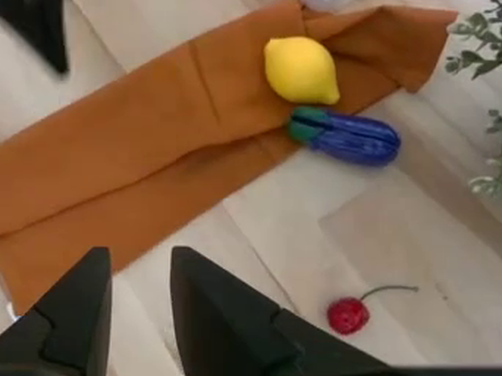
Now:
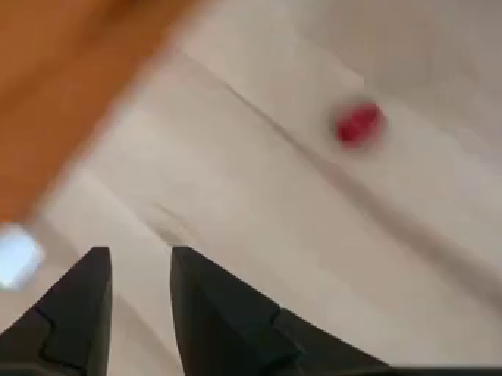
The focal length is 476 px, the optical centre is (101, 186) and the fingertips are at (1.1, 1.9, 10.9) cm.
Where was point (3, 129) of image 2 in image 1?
[67, 226]
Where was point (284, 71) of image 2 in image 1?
[299, 250]
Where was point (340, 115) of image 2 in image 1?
[335, 299]
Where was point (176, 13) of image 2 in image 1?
[230, 180]
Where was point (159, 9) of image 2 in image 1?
[218, 173]
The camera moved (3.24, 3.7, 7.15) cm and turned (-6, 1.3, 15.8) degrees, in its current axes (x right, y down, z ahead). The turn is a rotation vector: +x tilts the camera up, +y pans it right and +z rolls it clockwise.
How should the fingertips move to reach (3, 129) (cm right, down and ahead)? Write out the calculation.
Same point in image 1: (67, 226)
Lens distortion: small
With the camera's turn undone = (67, 226) rotated by (6, -1.3, -15.8) degrees = (62, 186)
Shift in x = 62 - 3 = 59 px
Pixels from centre = 62 - 101 = -39 px
Depth = (focal length × move right - pixels from centre × move ahead) / shift = (476 × 3.24 - (-39) × 7.15) / 59 = (1542.24 - (-278.85)) / 59 = 1821.09 / 59 = 30.9 cm
Right of the camera = (x - centre x) × depth / focal length = (3 - 101) × 30.9 / 476 = -6.4 cm
Down from the camera = (y - centre y) × depth / focal length = (129 - 186) × 30.9 / 476 = -3.7 cm
From the fingertips = (right, down, depth) - fingertips = (-6.4, -3.7, 30.9) - (1.1, 1.9, 10.9) = (-7.5, -5.6, 20.0) cm
Would closing now pinch that exact spot? no
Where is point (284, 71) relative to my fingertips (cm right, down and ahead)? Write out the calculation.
Same point in image 1: (299, 250)
Lens distortion: small
With the camera's turn undone = (299, 250) rotated by (6, -1.3, -15.8) degrees = (289, 146)
Shift in y = 146 - 71 = 75 px
Pixels from centre = 146 - 186 = -40 px
Depth = (focal length × move down - pixels from centre × move ahead) / shift = (476 × 3.7 - (-40) × 7.15) / 75 = (1761.2 - (-286)) / 75 = 2047.2 / 75 = 27.3 cm
Right of the camera = (x - centre x) × depth / focal length = (284 - 101) × 27.3 / 476 = 10.5 cm
Down from the camera = (y - centre y) × depth / focal length = (71 - 186) × 27.3 / 476 = -6.6 cm
From the fingertips = (right, down, depth) - fingertips = (10.5, -6.6, 27.3) - (1.1, 1.9, 10.9) = (9.4, -8.5, 16.4) cm
Would closing now pinch that exact spot? no
